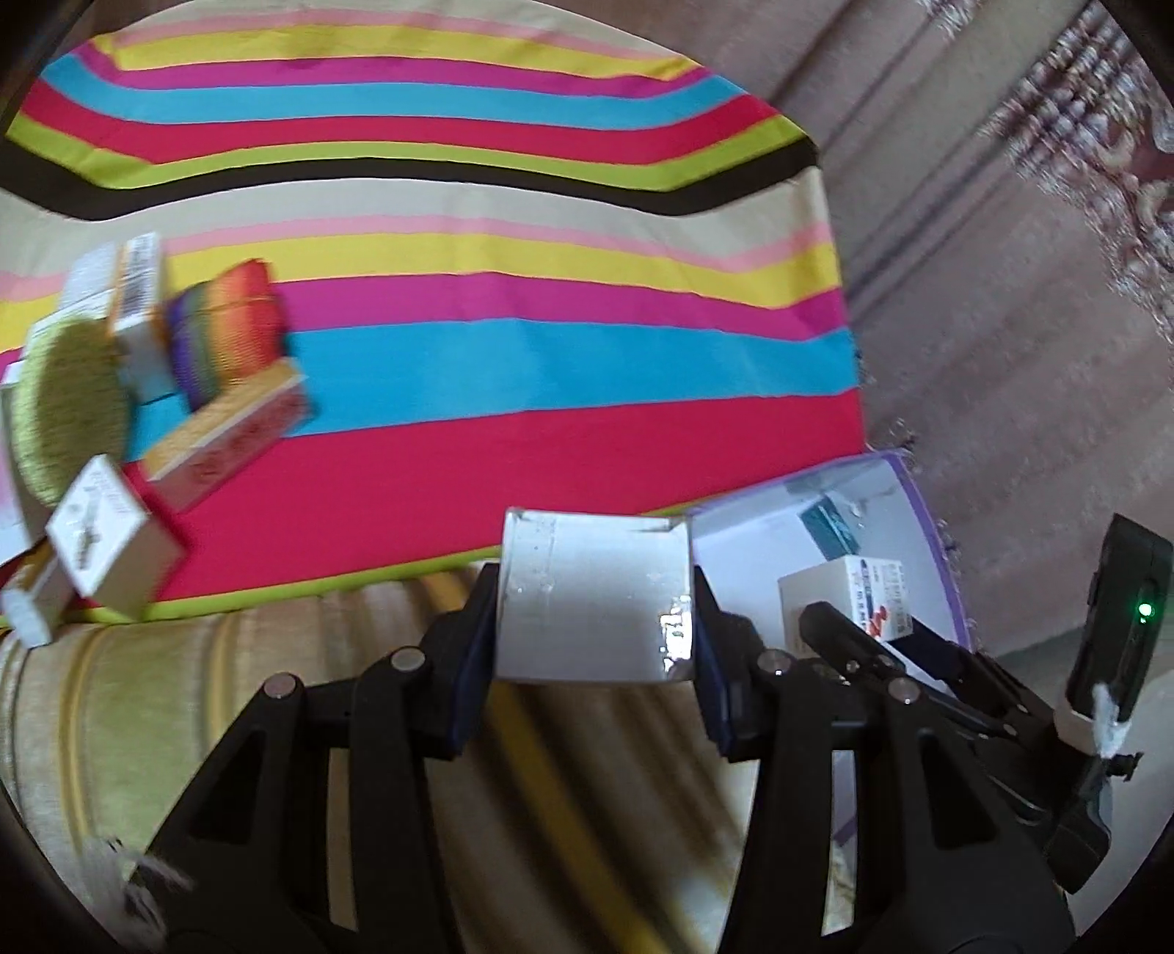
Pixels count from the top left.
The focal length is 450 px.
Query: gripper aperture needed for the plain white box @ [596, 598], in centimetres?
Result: ~4 centimetres
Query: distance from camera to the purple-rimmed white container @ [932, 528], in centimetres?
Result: ~35 centimetres
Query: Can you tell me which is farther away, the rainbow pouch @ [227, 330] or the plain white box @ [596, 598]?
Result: the rainbow pouch
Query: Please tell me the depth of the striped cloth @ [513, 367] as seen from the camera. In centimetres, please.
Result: ~24 centimetres
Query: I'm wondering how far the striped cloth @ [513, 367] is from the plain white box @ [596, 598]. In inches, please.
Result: ~7 inches
